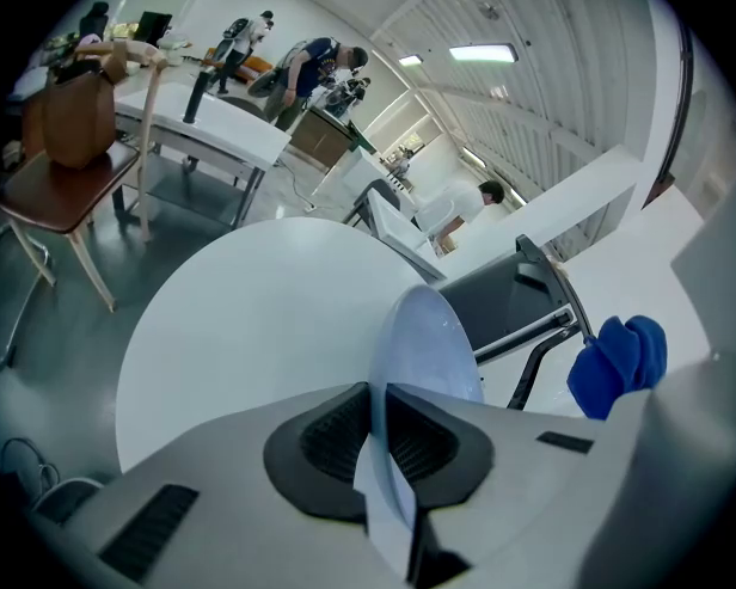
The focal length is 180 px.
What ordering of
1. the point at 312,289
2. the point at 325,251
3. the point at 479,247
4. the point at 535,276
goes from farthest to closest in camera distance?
the point at 479,247
the point at 535,276
the point at 325,251
the point at 312,289

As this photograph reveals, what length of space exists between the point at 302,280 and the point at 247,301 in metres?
0.057

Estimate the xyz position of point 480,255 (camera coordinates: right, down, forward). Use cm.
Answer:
(77.9, -27.4, 111.1)

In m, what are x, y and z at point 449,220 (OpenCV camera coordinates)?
(0.807, -0.736, 1.619)

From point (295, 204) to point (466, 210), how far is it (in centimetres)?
168.9

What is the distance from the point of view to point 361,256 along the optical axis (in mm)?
256

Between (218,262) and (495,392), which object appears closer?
(218,262)

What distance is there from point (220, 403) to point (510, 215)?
1.544 m

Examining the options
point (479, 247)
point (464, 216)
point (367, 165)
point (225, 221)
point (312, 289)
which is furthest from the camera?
point (367, 165)

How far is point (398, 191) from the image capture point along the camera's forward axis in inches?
121.20

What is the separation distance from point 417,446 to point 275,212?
181.2 centimetres

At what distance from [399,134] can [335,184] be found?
11.158 ft

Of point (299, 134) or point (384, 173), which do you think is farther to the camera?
point (384, 173)

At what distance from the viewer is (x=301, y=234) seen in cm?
19.1

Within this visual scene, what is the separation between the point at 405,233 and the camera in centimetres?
116.2

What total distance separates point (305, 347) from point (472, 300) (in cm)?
77.2

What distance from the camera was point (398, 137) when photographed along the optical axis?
4090 millimetres

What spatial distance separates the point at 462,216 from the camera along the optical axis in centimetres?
154.9

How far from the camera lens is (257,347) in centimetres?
11.7

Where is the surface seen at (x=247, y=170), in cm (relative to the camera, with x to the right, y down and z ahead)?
(-42.0, -43.3, 48.9)

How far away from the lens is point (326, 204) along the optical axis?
207.7 cm

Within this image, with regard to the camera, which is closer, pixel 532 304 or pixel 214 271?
pixel 214 271

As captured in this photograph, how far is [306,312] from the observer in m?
0.158
